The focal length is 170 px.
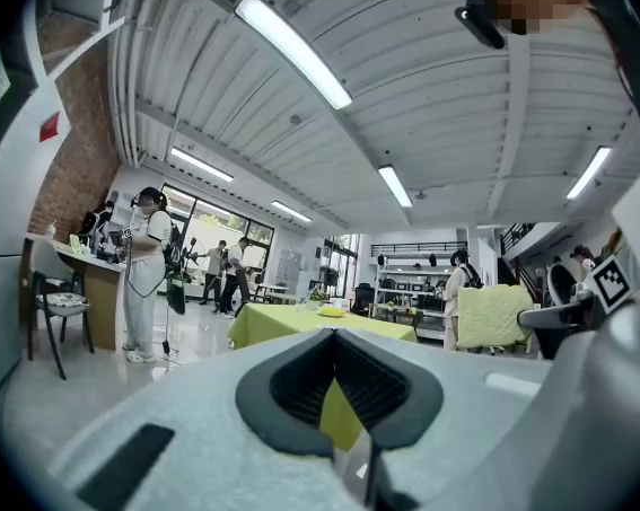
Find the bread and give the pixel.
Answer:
(492, 315)

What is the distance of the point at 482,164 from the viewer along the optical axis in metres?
1.68

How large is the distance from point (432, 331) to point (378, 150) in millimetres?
3418

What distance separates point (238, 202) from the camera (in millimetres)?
4391

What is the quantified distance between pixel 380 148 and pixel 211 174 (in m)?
3.61

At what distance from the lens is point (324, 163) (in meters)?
2.58

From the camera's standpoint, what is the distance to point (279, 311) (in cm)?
92.3

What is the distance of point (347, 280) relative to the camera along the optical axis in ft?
17.78

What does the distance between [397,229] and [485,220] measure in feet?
7.01

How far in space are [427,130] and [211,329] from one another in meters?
4.21

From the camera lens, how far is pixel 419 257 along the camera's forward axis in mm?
3487

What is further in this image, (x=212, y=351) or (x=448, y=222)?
(x=448, y=222)

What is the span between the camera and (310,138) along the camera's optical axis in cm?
210.0

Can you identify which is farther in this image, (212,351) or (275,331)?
(212,351)

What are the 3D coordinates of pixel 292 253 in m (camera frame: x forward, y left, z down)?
(5.136, 0.824, -0.066)

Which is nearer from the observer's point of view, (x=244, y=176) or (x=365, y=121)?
(x=365, y=121)

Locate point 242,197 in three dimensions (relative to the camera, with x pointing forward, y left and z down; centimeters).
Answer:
(439.1, 218.6, -158.0)

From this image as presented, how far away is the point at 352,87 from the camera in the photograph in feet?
4.17
